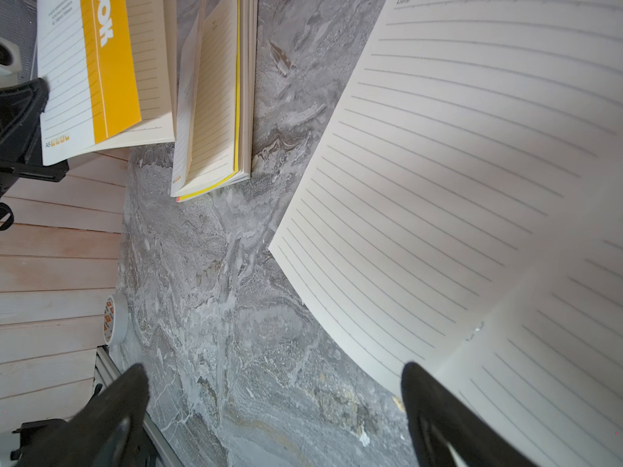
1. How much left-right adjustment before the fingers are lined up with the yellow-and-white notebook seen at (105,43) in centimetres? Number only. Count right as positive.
-13.3
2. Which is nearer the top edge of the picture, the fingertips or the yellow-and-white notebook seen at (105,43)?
the yellow-and-white notebook seen at (105,43)
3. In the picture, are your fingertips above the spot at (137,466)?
yes
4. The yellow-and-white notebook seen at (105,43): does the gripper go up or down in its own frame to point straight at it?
up
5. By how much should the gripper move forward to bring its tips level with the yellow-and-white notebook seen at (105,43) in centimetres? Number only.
17.6
